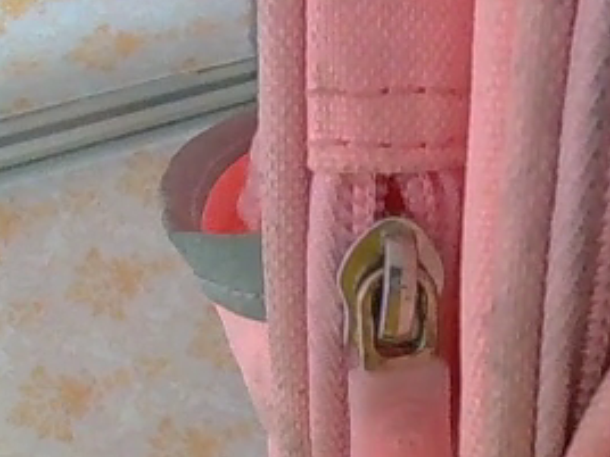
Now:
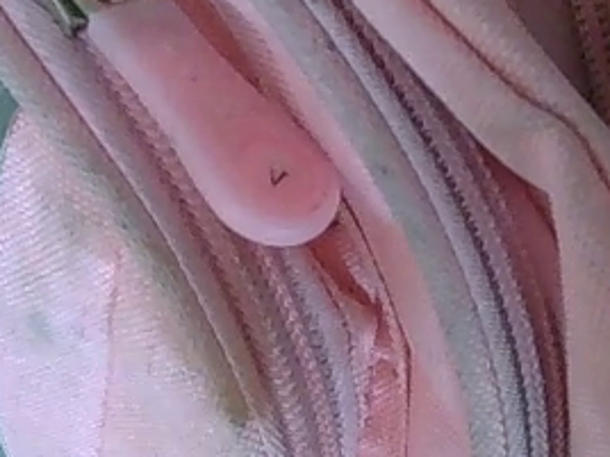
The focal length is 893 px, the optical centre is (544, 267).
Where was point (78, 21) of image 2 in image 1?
moved
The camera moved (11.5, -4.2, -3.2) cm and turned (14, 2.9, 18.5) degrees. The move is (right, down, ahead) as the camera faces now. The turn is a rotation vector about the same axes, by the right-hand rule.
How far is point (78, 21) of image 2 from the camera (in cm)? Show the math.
In image 1: it moved, so can't triangulate
Estimated depth ≈ 9.6 cm
